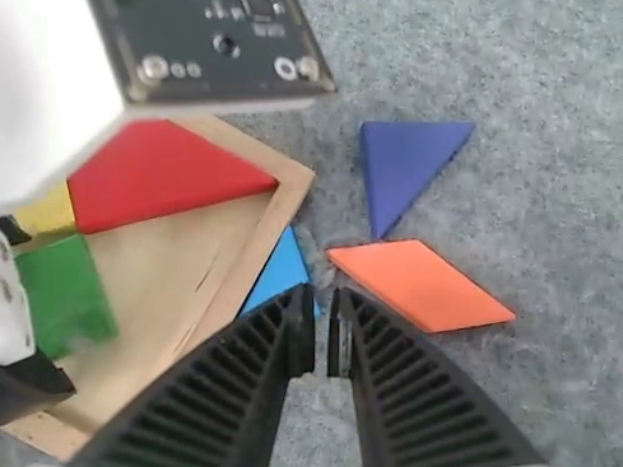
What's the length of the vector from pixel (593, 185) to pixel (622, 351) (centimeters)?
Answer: 7.0 cm
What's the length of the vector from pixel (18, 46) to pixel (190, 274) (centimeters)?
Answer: 11.8 cm
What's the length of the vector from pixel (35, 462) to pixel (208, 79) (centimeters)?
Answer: 15.2 cm
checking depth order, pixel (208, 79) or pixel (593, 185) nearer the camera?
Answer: Pixel (208, 79)
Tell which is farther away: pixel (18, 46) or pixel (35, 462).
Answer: Pixel (35, 462)
